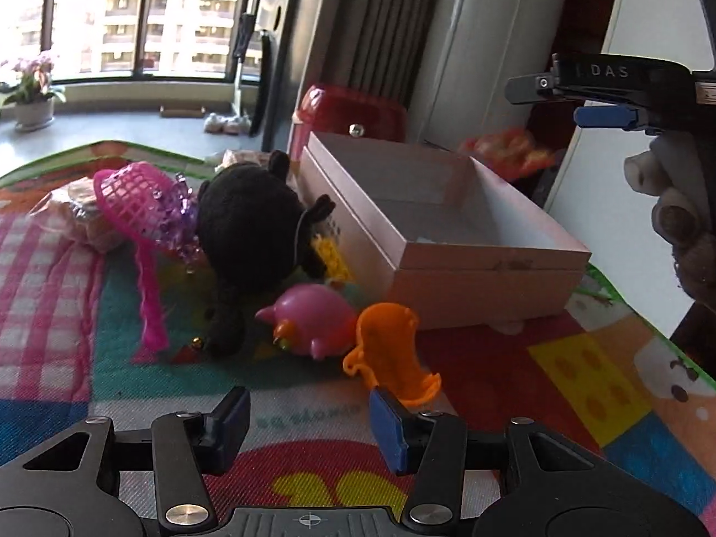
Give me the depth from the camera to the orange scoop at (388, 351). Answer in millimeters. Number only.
197
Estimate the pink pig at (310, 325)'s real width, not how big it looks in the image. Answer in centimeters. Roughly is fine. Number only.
4
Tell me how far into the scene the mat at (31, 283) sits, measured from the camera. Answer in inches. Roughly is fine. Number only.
9
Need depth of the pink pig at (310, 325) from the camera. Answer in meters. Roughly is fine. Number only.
0.20
